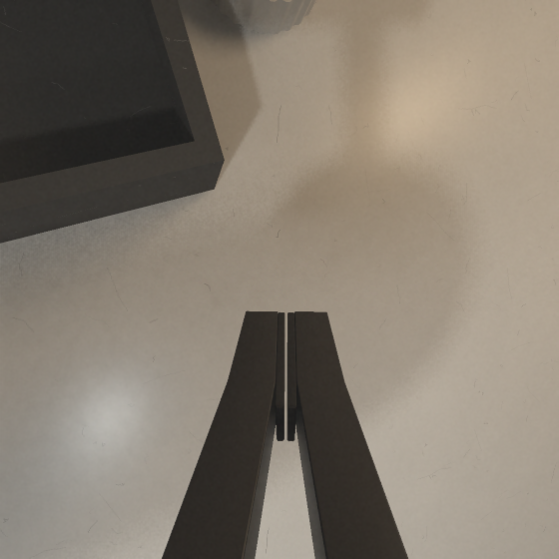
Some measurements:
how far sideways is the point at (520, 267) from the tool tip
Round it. 15cm to the right
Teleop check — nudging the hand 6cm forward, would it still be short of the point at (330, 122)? yes
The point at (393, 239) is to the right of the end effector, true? yes
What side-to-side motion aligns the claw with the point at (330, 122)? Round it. 2cm to the right
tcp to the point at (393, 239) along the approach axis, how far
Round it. 8cm
